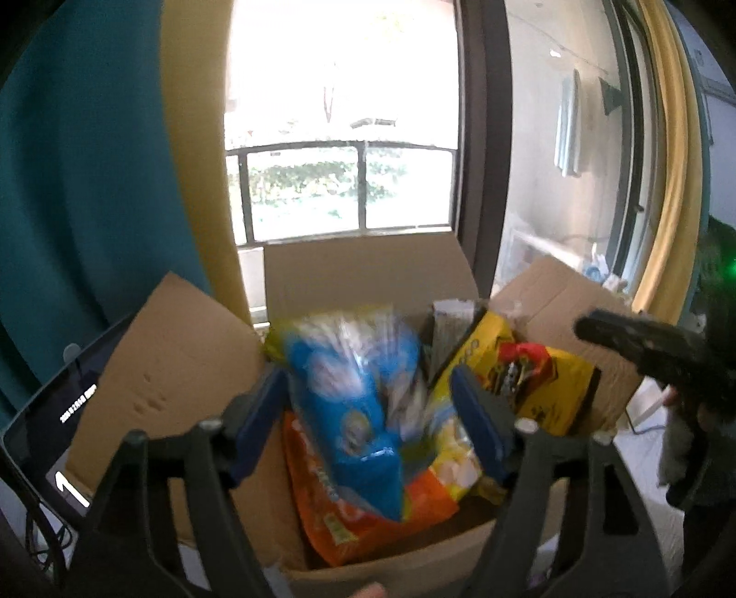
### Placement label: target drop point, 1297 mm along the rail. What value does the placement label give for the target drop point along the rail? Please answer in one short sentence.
The placement label gives a value of 1297 mm.

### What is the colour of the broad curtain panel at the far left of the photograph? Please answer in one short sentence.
The broad curtain panel at the far left is teal.

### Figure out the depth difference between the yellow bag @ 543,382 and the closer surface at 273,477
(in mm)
54 millimetres

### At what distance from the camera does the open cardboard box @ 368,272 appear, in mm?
332 millimetres

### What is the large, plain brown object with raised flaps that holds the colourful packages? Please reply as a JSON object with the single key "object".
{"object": "cardboard box"}

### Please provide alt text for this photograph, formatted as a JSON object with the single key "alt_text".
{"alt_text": "A gripper's dark jaws in front of an open container filled with colourful packages, with a bright window and curtains behind."}

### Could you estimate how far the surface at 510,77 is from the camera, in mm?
300 millimetres

